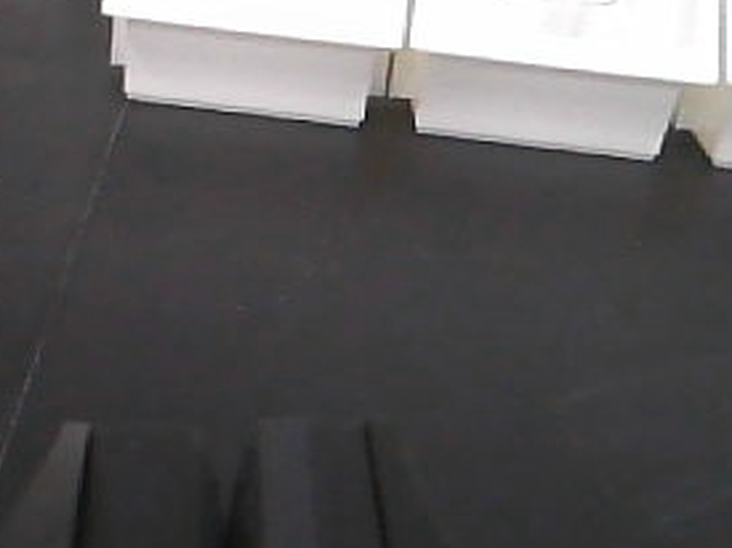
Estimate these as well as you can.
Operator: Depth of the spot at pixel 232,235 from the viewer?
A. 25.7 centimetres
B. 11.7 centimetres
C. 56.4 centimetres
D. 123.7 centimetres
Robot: C. 56.4 centimetres
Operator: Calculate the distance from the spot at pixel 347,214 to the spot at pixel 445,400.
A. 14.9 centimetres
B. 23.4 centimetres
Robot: A. 14.9 centimetres
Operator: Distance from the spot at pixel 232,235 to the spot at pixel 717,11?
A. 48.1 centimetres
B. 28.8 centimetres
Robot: B. 28.8 centimetres
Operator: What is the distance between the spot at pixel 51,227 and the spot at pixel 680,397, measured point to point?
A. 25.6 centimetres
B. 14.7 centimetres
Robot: A. 25.6 centimetres
